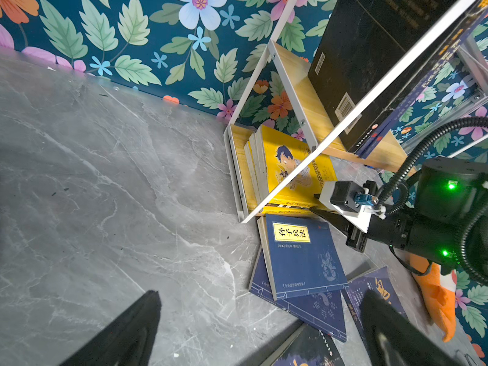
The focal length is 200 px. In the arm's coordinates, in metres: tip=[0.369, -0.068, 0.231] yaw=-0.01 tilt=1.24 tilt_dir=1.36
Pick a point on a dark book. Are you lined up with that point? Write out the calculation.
Dark book: at (309, 347)
Where the gripper would land if it went straight down: (163, 349)
Error right in the picture ≈ 0.203 m
Error up in the picture ≈ 0.006 m
Picture right, in the arm's axes = (cos(yaw), sin(yaw)) = (cos(-0.01), sin(-0.01)) = (1.000, -0.010)
Picture up, in the arm's axes = (-sin(yaw), cos(yaw)) = (0.010, 1.000)
Move = error right × picture right + error up × picture up = 0.203 × (1.000, -0.010) + 0.006 × (0.010, 1.000) = (0.203, 0.004) m
New position = tip + move = (0.369, -0.068) + (0.203, 0.004) = (0.572, -0.064) m
Length of the move = √(0.203² + 0.004²) = 0.203 m
Lined up (within 0.02 m)? 0.203 ≥ 0.02, so no
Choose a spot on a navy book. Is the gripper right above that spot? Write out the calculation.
Navy book: at (303, 263)
Where the gripper would land if it went straight down: (163, 349)
Error right in the picture ≈ 0.199 m
Error up in the picture ≈ 0.119 m
Picture right, in the arm's axes = (cos(yaw), sin(yaw)) = (cos(-0.01), sin(-0.01)) = (1.000, -0.010)
Picture up, in the arm's axes = (-sin(yaw), cos(yaw)) = (0.010, 1.000)
Move = error right × picture right + error up × picture up = 0.199 × (1.000, -0.010) + 0.119 × (0.010, 1.000) = (0.200, 0.117) m
New position = tip + move = (0.369, -0.068) + (0.200, 0.117) = (0.569, 0.049) m
Length of the move = √(0.200² + 0.117²) = 0.232 m
Lined up (within 0.02 m)? 0.232 ≥ 0.02, so no
